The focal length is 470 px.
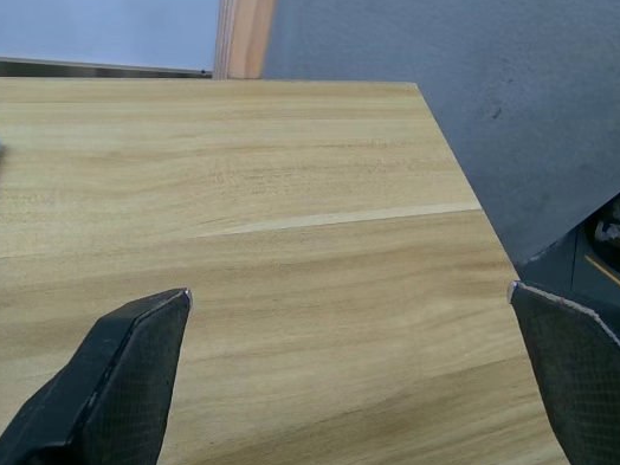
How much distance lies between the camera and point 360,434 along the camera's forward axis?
0.146 meters

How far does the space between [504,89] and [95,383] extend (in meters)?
0.687

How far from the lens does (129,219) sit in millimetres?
176

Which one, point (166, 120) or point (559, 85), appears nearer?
point (166, 120)

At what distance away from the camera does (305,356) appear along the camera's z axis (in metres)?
0.155

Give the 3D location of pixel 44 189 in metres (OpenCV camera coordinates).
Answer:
(-0.101, -0.016, 0.174)

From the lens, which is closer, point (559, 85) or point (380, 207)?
point (380, 207)

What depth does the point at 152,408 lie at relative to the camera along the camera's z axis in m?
0.079

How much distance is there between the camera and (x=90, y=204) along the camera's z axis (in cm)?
17.6

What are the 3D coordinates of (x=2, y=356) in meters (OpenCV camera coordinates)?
(-0.092, 0.037, 0.136)

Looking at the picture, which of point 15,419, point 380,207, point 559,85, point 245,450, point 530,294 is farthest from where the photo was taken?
point 559,85

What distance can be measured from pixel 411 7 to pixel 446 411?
465 millimetres

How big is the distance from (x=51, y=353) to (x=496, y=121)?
0.690 meters

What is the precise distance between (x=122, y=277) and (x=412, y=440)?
114mm

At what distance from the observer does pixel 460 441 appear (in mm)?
152

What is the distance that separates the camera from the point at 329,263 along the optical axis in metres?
0.182

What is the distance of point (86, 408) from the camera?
2.37 inches

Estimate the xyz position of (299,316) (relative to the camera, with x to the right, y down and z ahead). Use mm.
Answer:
(-4, 30, 165)

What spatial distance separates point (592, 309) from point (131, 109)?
19.6 centimetres

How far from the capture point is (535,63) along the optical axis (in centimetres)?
60.9

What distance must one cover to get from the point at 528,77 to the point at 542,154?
0.184 m

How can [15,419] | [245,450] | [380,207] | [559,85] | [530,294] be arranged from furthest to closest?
[559,85], [380,207], [245,450], [530,294], [15,419]

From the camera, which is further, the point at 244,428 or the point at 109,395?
the point at 244,428
